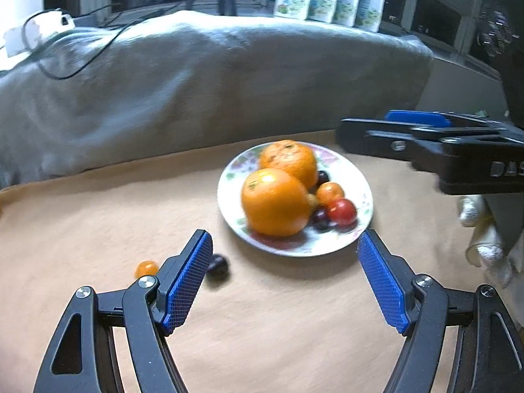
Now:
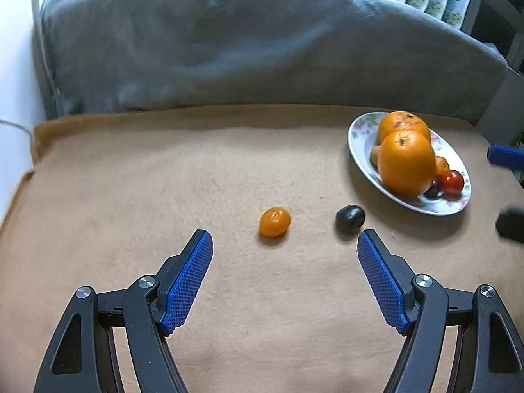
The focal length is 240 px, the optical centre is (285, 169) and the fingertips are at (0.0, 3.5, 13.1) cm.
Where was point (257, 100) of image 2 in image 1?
[144, 155]
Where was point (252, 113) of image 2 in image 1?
[143, 167]
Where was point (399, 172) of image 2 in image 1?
[259, 216]
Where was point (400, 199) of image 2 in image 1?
[267, 243]
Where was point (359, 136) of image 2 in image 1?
[237, 176]
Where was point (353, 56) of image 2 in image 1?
[223, 94]
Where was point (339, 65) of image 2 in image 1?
[210, 107]
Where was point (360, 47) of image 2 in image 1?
[228, 82]
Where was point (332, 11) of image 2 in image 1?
[190, 56]
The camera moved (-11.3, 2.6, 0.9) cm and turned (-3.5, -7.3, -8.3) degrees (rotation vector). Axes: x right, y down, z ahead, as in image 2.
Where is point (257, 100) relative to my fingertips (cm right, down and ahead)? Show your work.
In image 1: (144, 155)
Lens distortion: too large to triangulate
Depth ≈ 29.6 cm
Right of the camera ≈ -3.5 cm
Down from the camera ≈ -8.7 cm
Offset = (right, down, depth) − fingertips = (-3.5, -8.7, 29.6) − (0.0, 3.5, 13.1) = (-3.5, -12.2, 16.5) cm
Would closing now pinch that exact spot? no
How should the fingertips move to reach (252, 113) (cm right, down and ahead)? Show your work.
In image 1: (143, 167)
Lens distortion: too large to triangulate
Depth ≈ 30.3 cm
Right of the camera ≈ -4.3 cm
Down from the camera ≈ -7.3 cm
Offset = (right, down, depth) − fingertips = (-4.3, -7.3, 30.3) − (0.0, 3.5, 13.1) = (-4.3, -10.8, 17.2) cm
Would closing now pinch that exact spot? no
